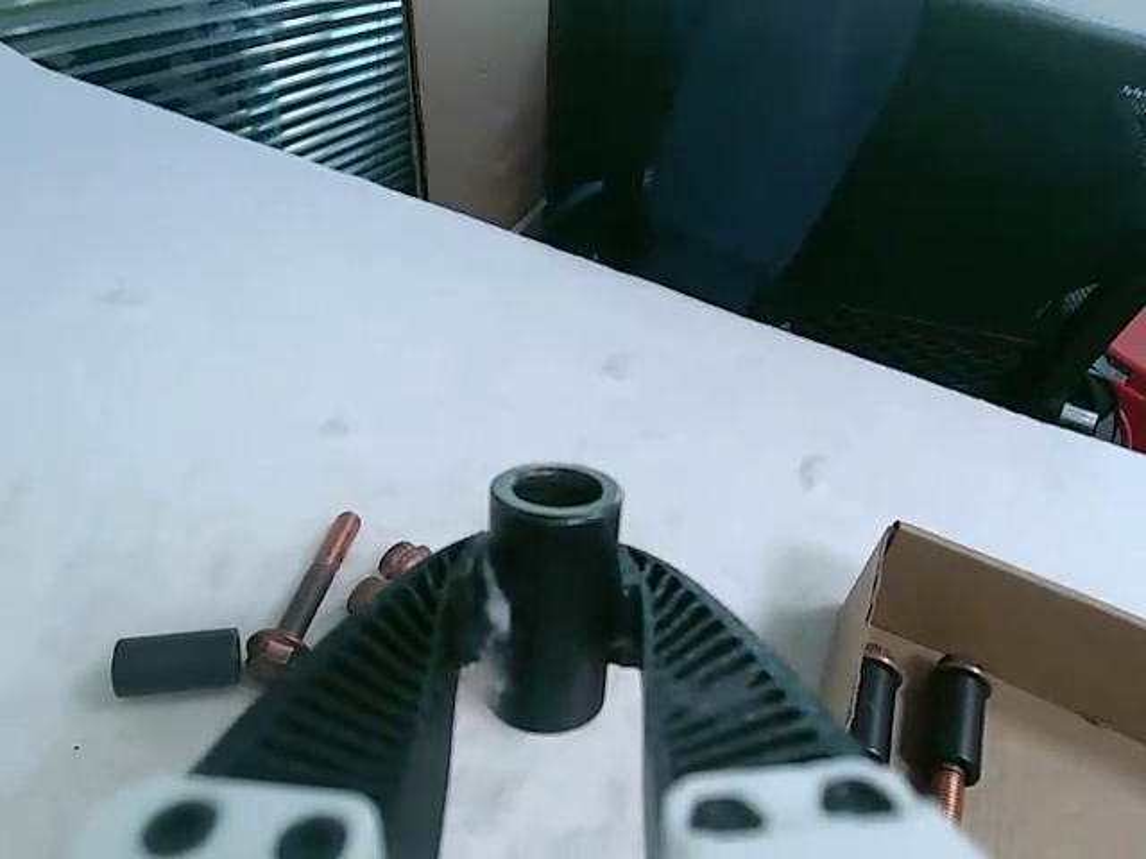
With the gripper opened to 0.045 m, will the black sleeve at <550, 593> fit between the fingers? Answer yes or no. yes
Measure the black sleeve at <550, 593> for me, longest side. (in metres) about 0.043 m
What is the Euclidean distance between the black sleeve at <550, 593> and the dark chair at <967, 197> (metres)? about 0.650 m
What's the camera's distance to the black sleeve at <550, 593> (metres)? about 0.119 m
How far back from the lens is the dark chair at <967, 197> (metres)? about 0.650 m
